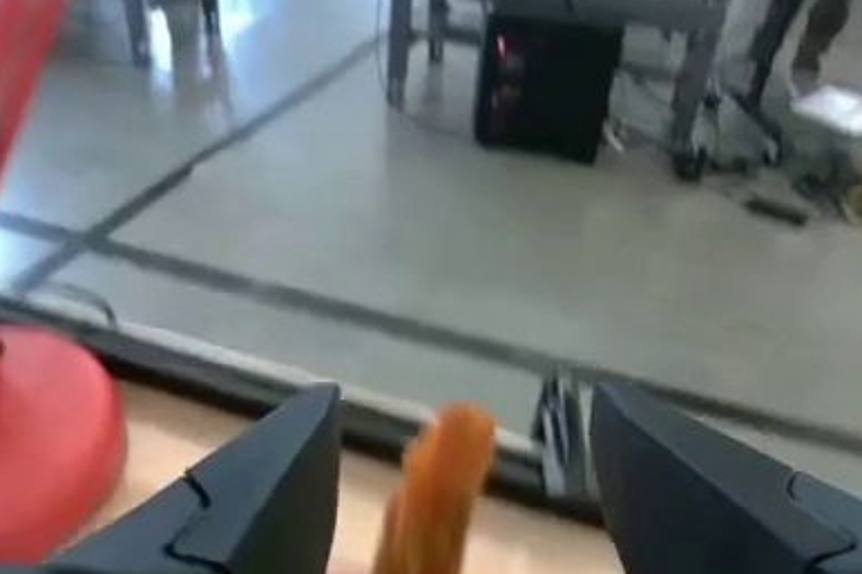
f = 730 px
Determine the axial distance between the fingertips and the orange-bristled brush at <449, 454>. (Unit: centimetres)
around 1.5 cm

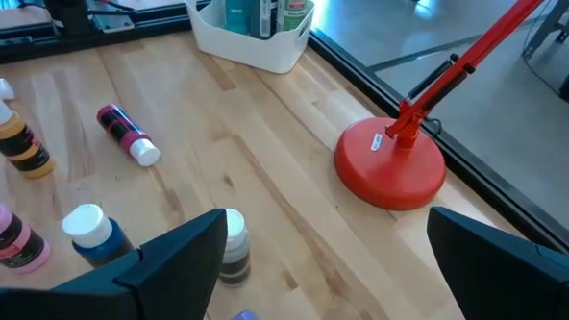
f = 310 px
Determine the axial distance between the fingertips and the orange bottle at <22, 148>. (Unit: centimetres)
around 21.7 cm

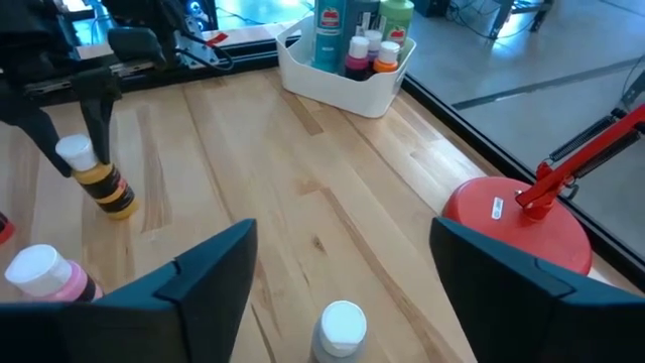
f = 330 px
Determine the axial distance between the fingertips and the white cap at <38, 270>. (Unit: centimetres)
around 7.0 cm

